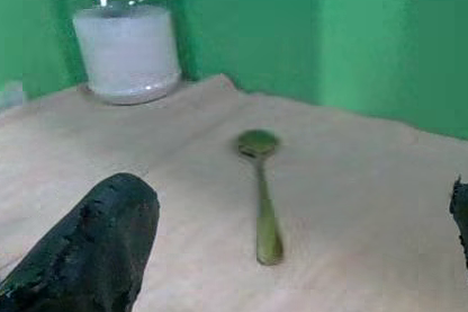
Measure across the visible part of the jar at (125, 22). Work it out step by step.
True span ≈ 10.0 cm
Edges: (76, 33), (170, 14)
Span in pixels = √((170 − 76)² + (33 − 14)²) = 96 px
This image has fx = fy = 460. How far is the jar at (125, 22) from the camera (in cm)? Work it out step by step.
Depth = focal length × true span / span in pixels = 460 × 10.0 / 96 = 47.9 cm
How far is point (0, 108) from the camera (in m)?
0.494
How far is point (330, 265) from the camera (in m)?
0.276
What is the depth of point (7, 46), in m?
0.482
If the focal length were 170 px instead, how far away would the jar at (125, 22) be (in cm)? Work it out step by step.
Depth = focal length × true span / span in pixels = 170 × 10.0 / 96 = 17.7 cm
